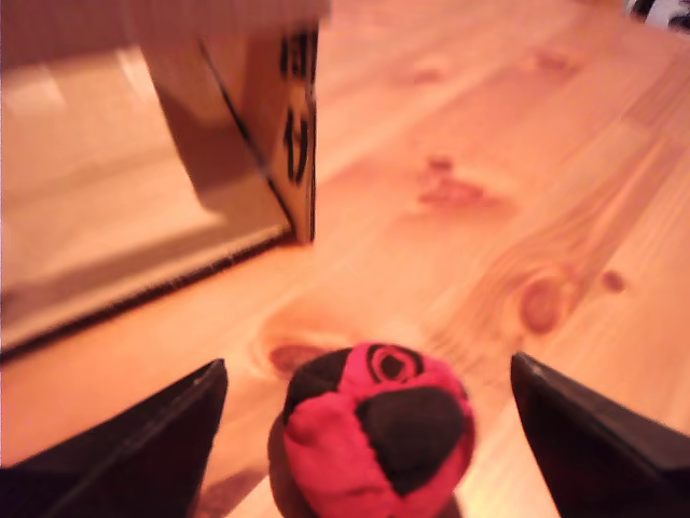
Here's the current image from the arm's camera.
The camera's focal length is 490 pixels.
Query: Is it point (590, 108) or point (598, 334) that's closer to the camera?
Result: point (598, 334)
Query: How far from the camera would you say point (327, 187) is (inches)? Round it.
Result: 10 in
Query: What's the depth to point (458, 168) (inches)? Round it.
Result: 10 in
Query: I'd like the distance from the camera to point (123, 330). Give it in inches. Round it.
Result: 7 in
